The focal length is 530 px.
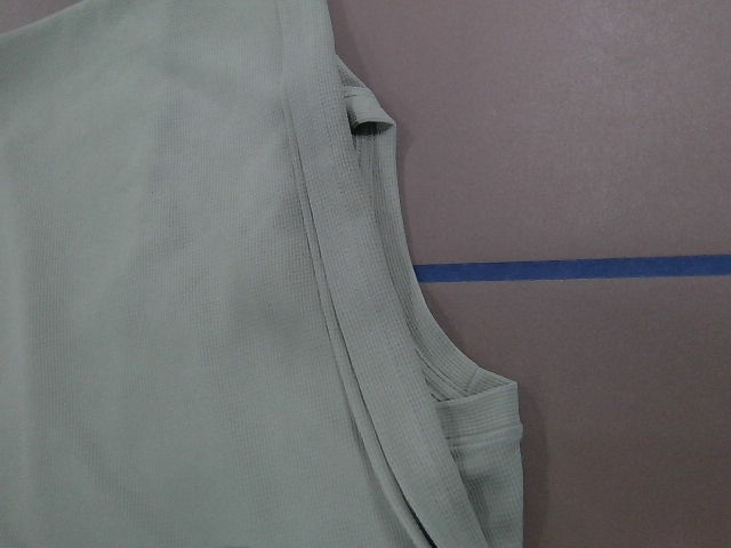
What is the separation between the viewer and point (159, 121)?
353 millimetres

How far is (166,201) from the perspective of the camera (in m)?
0.334

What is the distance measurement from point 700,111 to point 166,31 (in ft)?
1.102

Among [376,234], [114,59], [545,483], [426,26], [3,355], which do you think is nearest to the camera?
[545,483]

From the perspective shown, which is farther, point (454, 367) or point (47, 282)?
point (47, 282)

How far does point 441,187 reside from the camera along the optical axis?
0.289m

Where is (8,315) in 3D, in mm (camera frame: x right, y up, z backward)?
(-233, -28, -342)

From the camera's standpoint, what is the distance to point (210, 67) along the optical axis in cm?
35.0

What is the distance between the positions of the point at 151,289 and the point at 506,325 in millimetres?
208

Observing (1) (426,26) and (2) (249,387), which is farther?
(1) (426,26)

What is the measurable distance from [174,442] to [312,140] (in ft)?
0.625

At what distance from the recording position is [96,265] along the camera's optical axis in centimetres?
33.5

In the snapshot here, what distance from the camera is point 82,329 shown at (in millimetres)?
327

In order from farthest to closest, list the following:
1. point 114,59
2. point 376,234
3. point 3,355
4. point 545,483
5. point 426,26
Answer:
point 114,59, point 3,355, point 426,26, point 376,234, point 545,483

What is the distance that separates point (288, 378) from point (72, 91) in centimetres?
27.0

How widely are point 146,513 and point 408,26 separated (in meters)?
0.320

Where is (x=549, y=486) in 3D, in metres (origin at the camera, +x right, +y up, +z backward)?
(0.086, -0.101, -0.248)

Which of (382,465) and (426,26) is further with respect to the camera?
(426,26)

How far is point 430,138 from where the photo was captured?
0.970 feet

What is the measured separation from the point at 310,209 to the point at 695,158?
201 mm

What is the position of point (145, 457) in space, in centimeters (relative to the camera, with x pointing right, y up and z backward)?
(-12.6, -10.6, -30.2)

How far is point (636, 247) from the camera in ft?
0.848

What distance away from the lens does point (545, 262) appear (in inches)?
10.57
